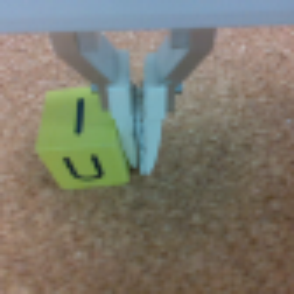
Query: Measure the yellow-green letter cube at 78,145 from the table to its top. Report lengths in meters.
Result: I'd say 0.026 m.
